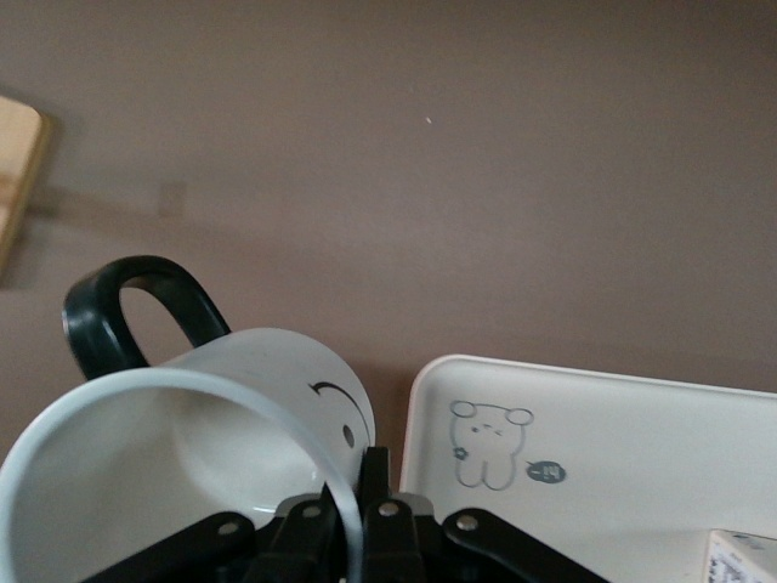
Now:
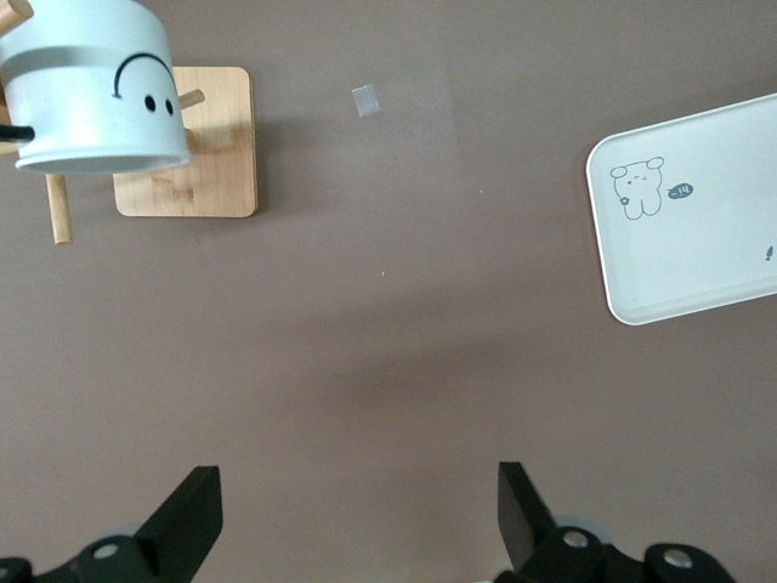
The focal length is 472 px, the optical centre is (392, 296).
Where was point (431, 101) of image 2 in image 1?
[244, 222]
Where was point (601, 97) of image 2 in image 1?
[467, 297]
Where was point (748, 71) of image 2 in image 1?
[683, 336]
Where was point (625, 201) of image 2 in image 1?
[462, 454]
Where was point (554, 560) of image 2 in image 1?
on the gripper
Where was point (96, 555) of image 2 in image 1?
on the gripper
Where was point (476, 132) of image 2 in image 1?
[287, 283]
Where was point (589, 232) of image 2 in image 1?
[398, 478]
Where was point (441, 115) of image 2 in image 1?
[250, 245]
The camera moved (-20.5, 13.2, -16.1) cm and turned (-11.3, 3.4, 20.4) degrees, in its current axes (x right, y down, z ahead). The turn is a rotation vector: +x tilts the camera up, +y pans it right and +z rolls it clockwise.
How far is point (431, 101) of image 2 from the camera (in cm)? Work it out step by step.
Same point in image 1: (244, 222)
Lens distortion: small
With the camera's turn undone = (244, 222) rotated by (11.3, -3.4, -20.4) degrees = (172, 188)
Disparity in x = 172 − 431 = -259 px
Pixels from centre = 172 − 392 = -220 px
Depth = (focal length × move right − pixels from centre × move ahead) / disparity = (472 × (-20.5) − (-220) × (-16.1)) / (-259) = (-9676 − 3542) / (-259) = -13218 / (-259) = 51.0 cm
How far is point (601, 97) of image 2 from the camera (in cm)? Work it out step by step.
Same point in image 1: (467, 297)
Lens distortion: small
With the camera's turn undone = (467, 297) rotated by (11.3, -3.4, -20.4) degrees = (419, 183)
Disparity in x = 419 − 601 = -182 px
Pixels from centre = 419 − 392 = 27 px
Depth = (focal length × move right − pixels from centre × move ahead) / disparity = (472 × (-20.5) − 27 × (-16.1)) / (-182) = (-9676 − (-434.7)) / (-182) = -9241.3 / (-182) = 50.8 cm
